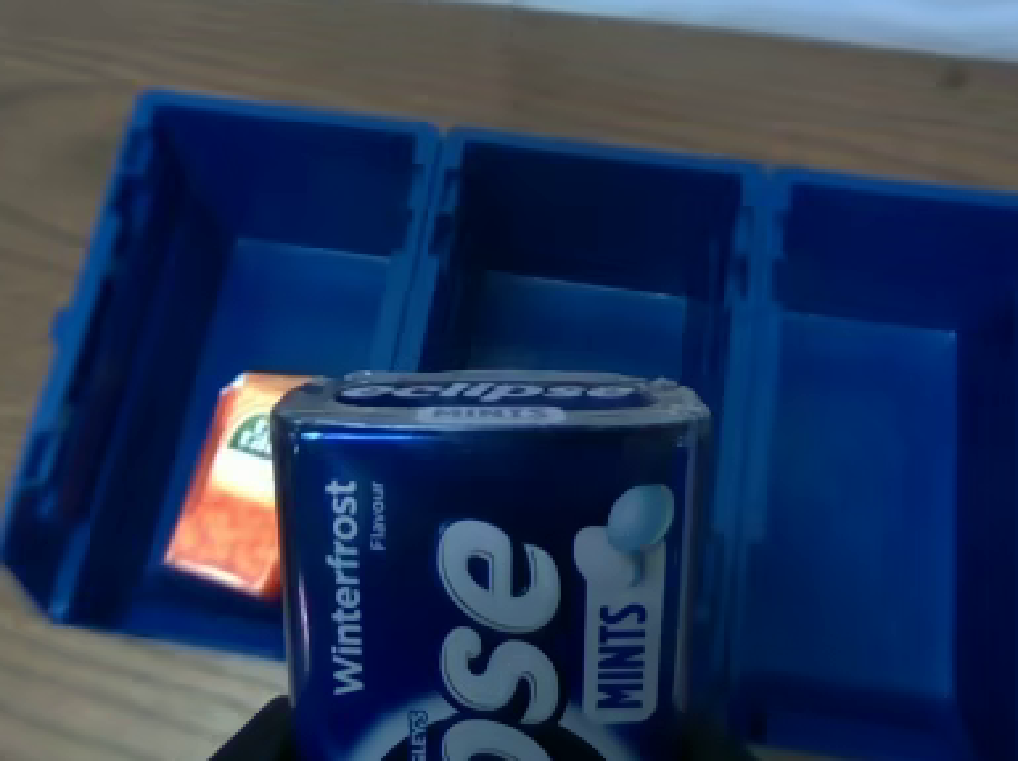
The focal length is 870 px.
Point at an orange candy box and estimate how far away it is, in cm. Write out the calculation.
Location: (231, 524)
Opposite edges: (220, 583), (251, 374)
Apparent size = sqrt((251 - 220)**2 + (583 - 374)**2) = 211 px
Real size ~ 6.7 cm
Distance = focal length * real size / apparent size = 870 * 6.7 / 211 = 27.6 cm
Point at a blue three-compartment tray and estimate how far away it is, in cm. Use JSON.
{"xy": [910, 482], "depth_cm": 31.2}
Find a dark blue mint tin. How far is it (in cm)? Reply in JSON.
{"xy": [490, 653], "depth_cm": 7.8}
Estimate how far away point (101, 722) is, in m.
0.30
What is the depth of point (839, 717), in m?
0.28
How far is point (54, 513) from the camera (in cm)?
24.9
